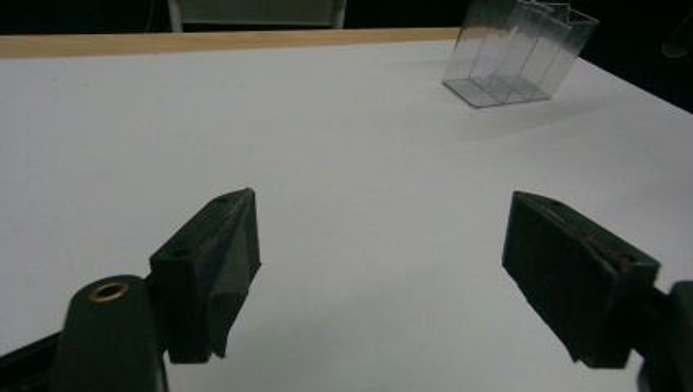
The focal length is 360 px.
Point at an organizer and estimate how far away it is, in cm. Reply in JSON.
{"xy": [518, 53], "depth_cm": 32.9}
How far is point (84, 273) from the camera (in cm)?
16.6
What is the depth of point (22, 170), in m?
0.202
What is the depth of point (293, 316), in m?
0.170
